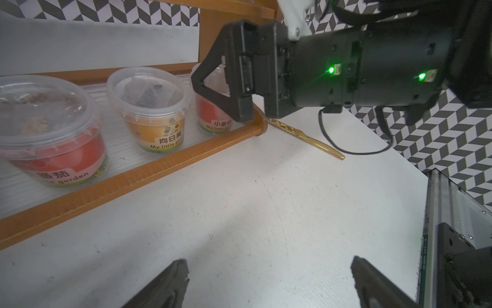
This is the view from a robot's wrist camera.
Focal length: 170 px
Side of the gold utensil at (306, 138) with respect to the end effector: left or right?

Right.

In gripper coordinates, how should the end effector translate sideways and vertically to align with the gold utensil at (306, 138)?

95 mm right and 25 mm down.

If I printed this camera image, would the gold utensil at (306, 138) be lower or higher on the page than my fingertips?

Higher.

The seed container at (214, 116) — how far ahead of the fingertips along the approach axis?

186 mm.

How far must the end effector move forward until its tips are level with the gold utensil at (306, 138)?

277 mm.

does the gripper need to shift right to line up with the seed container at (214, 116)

No.

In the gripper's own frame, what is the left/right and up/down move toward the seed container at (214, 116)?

67 mm left and 35 mm up.

